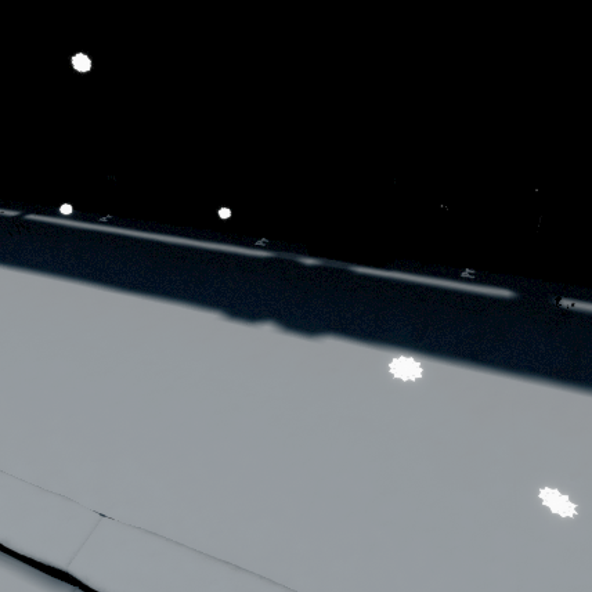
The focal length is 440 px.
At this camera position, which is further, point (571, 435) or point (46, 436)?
point (46, 436)

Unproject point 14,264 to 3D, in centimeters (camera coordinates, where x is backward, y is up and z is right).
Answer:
(-566, 41, -356)

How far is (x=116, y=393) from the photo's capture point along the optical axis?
388 cm

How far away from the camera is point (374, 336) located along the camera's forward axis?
4.24 m

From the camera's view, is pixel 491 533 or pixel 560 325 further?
pixel 560 325

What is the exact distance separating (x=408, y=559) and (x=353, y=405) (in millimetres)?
1139

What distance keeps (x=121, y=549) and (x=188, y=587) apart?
1.66 ft

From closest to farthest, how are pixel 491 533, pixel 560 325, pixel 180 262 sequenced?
pixel 491 533, pixel 560 325, pixel 180 262

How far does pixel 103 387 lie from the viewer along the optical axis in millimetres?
3941

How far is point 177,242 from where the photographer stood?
5.88 m

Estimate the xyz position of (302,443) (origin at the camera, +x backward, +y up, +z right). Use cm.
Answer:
(-339, -108, 5)

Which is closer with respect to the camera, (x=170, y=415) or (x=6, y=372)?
(x=170, y=415)

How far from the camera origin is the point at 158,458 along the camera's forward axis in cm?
336

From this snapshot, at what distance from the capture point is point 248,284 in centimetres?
502

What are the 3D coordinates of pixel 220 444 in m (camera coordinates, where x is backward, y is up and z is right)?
(-3.42, -1.10, -0.56)

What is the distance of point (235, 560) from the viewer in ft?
9.18

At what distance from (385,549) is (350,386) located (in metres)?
1.25

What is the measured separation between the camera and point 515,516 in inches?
114

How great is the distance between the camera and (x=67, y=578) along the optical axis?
2.92 m

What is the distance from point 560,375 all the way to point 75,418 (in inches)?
158

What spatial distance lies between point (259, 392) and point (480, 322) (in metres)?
2.23

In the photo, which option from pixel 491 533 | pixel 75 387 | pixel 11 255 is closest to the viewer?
pixel 491 533

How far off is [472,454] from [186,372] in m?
2.41
